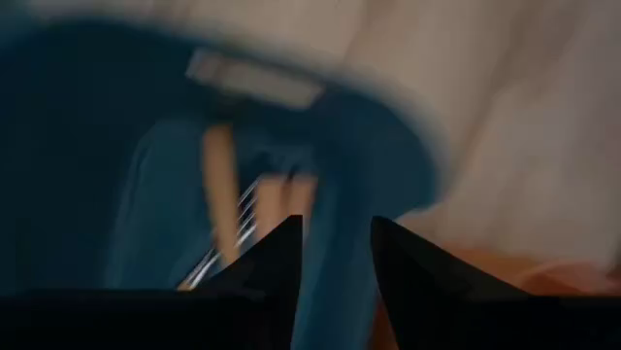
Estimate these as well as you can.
Q1. Estimate depth: the spot at (189,85).
A1. The spot at (189,85) sits about 8.5 in away.

Q2. I'm wondering how far the spot at (247,204) is from the spot at (189,85).
A2. roughly 3.6 in

Q3. Camera distance of the spot at (485,224)?
A3. 10.7 in, roughly.

Q4. I want to know how far the spot at (247,204) is from the camera.
A4. About 9.0 in.

Q5. What's the depth of the spot at (207,243) in this frame?
A5. Looks like 8.9 in.

Q6. Find the distance between the spot at (159,90) and the camera.
A6. Roughly 8.2 in from the viewpoint.

